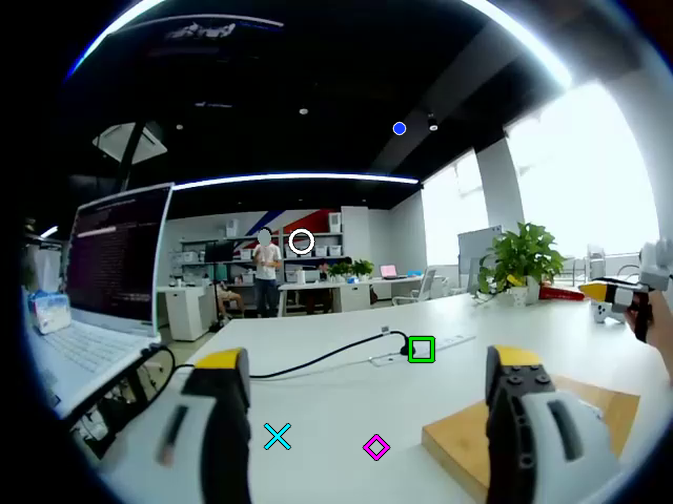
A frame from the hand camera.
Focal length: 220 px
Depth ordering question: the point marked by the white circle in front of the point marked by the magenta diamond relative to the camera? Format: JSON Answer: {"estimate": false}
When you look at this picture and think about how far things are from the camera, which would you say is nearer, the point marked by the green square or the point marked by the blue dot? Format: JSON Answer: {"estimate": "point marked by the green square"}
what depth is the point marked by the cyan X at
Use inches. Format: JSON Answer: {"estimate_in": 7.8}
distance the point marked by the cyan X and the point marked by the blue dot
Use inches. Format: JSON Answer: {"estimate_in": 125.9}
